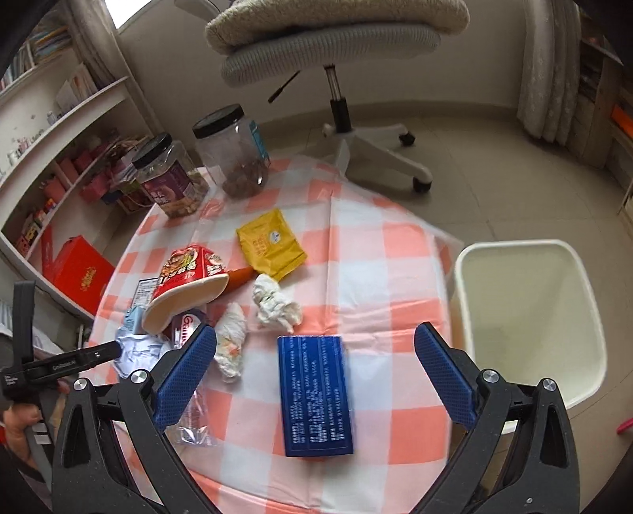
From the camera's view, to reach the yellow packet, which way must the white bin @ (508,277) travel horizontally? left
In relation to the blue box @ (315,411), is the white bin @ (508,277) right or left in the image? right
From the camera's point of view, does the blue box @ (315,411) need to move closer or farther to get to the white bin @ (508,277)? farther
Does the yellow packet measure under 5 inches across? yes
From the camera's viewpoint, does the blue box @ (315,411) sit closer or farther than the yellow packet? closer
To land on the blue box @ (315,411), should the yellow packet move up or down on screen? down
